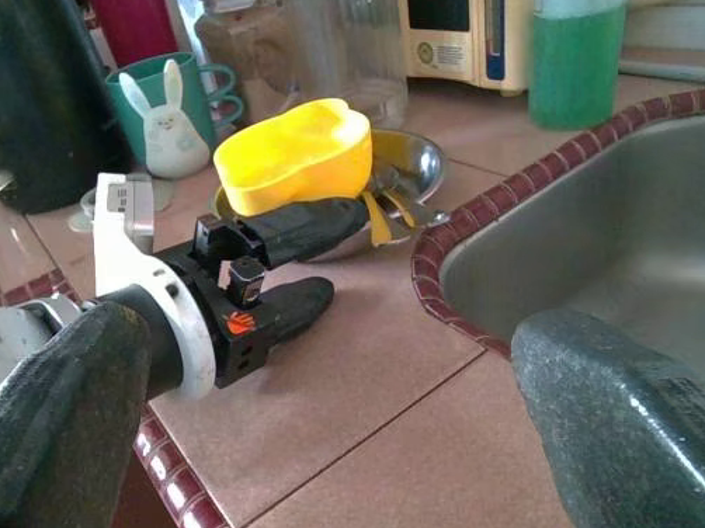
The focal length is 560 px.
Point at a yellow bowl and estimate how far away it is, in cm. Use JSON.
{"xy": [304, 148], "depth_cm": 40.9}
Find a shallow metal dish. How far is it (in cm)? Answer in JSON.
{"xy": [409, 152], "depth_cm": 39.5}
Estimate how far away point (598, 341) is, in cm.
8.1
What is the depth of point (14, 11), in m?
0.442
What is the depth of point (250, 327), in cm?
23.0
